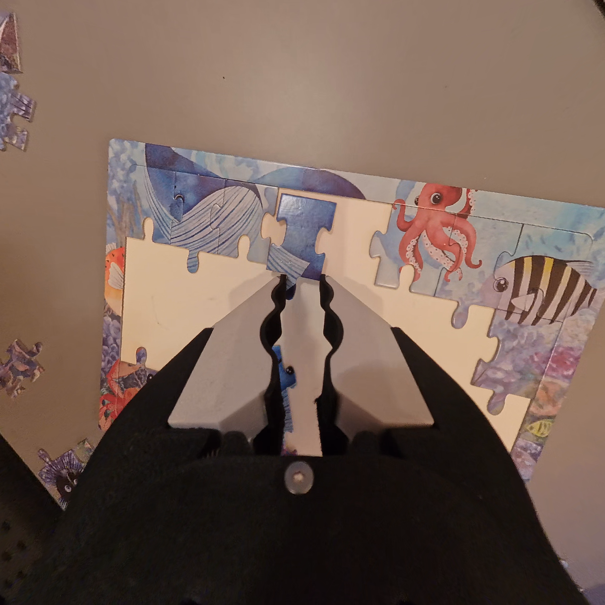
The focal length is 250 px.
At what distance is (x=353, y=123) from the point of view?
0.142 meters

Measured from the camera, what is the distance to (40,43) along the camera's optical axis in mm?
164

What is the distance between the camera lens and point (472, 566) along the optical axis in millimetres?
40

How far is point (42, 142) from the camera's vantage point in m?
0.175

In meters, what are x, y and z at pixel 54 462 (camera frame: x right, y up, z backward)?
(-0.215, -0.139, -0.221)

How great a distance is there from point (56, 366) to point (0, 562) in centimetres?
19.0

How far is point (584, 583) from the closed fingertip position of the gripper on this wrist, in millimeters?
264

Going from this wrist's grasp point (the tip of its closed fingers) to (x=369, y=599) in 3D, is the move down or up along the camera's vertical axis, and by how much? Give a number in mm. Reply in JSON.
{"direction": "down", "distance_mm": 58}

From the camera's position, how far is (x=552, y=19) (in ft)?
0.399

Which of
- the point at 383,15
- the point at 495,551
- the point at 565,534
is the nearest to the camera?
the point at 495,551

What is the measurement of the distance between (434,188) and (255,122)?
11.1 centimetres

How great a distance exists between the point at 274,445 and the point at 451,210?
0.188 m

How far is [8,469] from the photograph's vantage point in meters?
0.220

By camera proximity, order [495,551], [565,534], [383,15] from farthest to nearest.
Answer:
[565,534] → [383,15] → [495,551]

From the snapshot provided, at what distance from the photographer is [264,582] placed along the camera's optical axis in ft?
0.124

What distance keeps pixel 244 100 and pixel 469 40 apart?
121mm

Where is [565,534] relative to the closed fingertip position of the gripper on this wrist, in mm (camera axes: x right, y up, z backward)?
(163, -159, -6)

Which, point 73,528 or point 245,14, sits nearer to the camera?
point 73,528

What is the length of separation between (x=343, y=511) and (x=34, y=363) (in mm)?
278

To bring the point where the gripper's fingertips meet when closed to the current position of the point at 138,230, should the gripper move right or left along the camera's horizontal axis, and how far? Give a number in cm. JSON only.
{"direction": "left", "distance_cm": 11.2}

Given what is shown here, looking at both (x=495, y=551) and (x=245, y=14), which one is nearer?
(x=495, y=551)

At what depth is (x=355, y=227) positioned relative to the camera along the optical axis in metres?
0.151

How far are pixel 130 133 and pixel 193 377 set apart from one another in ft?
0.581

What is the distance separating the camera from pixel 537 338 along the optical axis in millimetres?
144

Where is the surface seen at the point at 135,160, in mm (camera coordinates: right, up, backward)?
(-110, 93, -166)

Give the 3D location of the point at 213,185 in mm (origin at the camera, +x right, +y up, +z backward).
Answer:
(-56, 74, -161)

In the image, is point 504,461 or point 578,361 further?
point 578,361
